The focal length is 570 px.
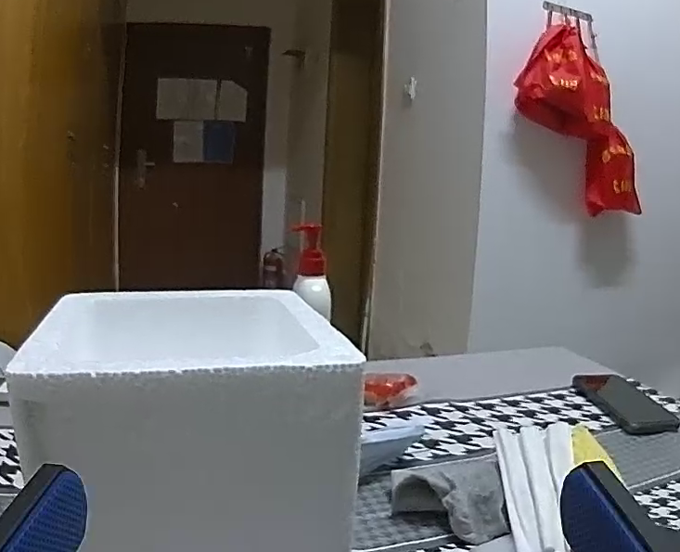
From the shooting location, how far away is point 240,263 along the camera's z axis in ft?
13.669

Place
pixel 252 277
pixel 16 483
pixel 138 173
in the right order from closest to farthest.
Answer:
pixel 16 483 < pixel 138 173 < pixel 252 277

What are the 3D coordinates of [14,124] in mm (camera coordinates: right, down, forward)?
(-866, -414, 1314)

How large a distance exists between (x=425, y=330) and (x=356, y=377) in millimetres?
1740

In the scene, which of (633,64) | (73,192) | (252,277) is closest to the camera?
(633,64)

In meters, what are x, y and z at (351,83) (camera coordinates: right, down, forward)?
(0.065, -1.050, 2.990)

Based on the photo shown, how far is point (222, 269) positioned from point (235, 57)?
155.8 centimetres

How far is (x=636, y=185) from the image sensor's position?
1.797m

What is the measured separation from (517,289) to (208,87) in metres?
2.966

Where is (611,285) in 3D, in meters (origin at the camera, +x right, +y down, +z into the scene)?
(0.947, 0.025, 1.833)

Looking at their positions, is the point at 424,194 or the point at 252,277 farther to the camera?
the point at 252,277

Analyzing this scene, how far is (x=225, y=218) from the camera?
4.072 metres

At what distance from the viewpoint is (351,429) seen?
0.278m

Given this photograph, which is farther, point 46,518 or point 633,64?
point 633,64

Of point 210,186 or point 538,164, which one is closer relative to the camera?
point 538,164

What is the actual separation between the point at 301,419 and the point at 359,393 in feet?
0.104

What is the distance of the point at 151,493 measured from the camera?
25.3 cm

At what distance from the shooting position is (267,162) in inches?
160.98

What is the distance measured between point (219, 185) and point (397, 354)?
231.3 cm

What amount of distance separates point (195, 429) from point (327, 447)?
6.6 centimetres

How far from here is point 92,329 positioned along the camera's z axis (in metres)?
0.375

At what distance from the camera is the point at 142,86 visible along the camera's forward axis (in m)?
3.736

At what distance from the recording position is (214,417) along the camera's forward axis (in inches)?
10.08
